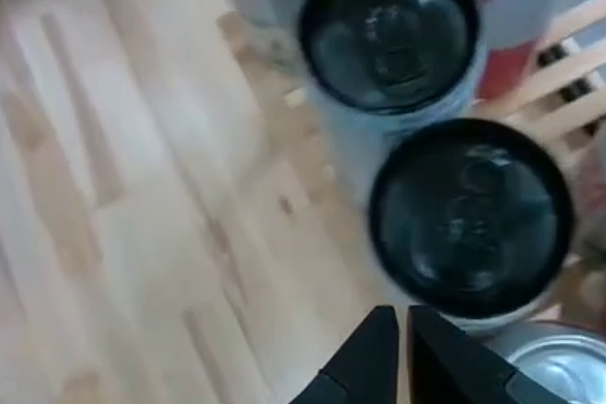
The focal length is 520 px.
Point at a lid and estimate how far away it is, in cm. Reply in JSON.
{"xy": [471, 205], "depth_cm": 13.8}
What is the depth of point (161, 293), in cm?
47.1
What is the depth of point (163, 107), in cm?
51.5
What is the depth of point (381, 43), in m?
0.15
